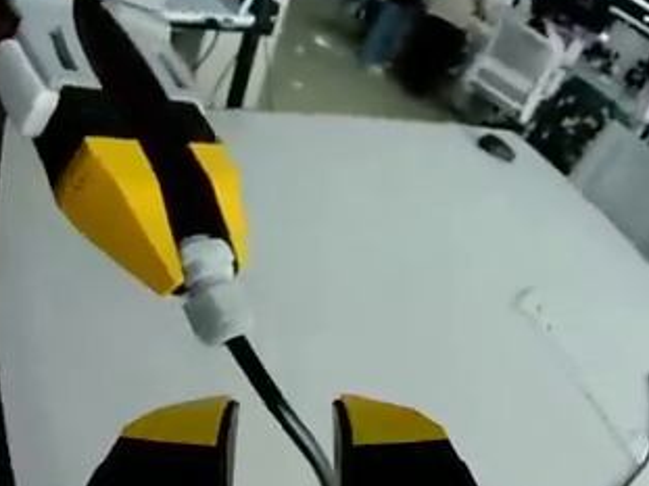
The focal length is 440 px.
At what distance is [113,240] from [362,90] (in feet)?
10.741

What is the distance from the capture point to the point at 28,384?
254 millimetres

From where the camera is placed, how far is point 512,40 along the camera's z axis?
7.971 ft

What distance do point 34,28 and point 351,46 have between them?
14.192ft

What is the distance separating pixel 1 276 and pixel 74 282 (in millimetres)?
68

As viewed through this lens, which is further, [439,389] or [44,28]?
[439,389]

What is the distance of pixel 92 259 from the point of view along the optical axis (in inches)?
14.13

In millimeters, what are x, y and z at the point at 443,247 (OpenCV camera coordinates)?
(161, 8, 583)

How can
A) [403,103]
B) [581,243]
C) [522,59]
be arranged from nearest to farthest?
[581,243]
[522,59]
[403,103]

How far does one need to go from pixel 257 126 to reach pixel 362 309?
34.4cm

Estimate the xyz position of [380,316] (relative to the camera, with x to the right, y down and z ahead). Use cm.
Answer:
(5.8, 7.5, 44.7)

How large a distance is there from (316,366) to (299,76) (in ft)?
9.547

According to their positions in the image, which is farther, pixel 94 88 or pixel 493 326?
pixel 493 326

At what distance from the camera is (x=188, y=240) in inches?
4.83

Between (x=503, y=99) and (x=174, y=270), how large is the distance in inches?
112.84

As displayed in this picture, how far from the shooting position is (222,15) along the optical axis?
54.0cm

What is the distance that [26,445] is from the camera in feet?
0.733

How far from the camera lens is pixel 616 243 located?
34.40 inches

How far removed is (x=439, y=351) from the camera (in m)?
0.439

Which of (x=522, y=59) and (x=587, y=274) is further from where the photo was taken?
(x=522, y=59)

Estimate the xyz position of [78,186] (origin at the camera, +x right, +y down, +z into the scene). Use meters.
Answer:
(-0.069, -0.014, 0.109)

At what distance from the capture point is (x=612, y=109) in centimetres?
223.8

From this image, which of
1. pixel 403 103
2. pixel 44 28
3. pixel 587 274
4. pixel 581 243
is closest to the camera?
pixel 44 28
